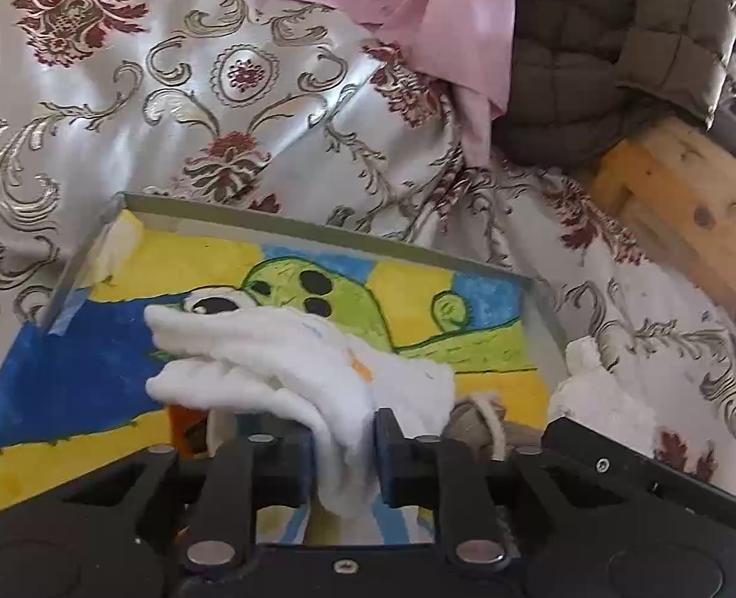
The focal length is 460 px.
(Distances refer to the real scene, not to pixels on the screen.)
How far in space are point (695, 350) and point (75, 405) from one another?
47.0 cm

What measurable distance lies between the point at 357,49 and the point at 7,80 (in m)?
0.352

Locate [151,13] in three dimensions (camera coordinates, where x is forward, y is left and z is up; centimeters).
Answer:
(35.8, 21.3, 28.9)

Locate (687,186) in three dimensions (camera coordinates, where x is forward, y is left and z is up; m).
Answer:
(0.454, -0.395, 0.140)

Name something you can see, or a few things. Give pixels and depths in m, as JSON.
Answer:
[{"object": "brown quilted jacket", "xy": [616, 40], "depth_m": 0.487}, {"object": "white soft cloth", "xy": [292, 366], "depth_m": 0.150}, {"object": "cream bedspread", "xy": [35, 133], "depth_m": 0.268}, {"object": "shallow grey tray", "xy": [279, 225], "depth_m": 0.340}]

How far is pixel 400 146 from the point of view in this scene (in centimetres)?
44.3

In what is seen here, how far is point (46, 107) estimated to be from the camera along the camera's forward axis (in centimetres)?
27.8

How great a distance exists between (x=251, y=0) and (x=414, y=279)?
361 mm

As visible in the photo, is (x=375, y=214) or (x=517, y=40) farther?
(x=517, y=40)

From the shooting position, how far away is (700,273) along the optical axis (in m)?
0.419

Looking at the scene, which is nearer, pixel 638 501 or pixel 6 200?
pixel 638 501

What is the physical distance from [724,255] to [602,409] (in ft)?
1.185

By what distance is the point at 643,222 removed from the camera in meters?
0.518

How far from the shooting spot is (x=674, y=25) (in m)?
0.393

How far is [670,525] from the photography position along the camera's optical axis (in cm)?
5.7

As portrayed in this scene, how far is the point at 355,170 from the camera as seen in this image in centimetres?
40.8

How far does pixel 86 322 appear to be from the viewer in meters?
0.231

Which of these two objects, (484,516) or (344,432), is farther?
(344,432)
